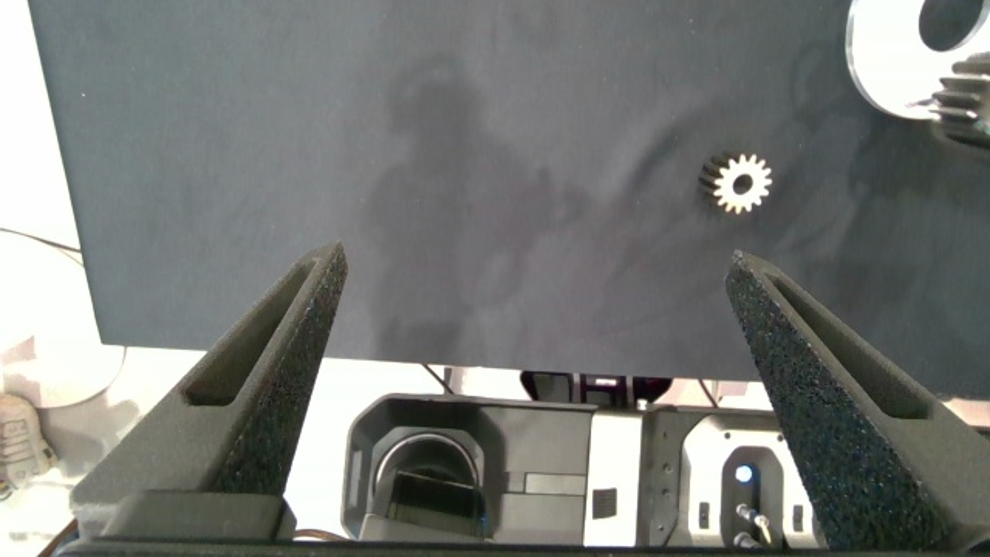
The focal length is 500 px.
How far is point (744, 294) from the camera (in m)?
0.116
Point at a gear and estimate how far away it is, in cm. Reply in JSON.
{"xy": [737, 180], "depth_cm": 35.8}
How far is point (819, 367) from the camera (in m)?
0.087
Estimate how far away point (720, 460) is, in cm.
52.3
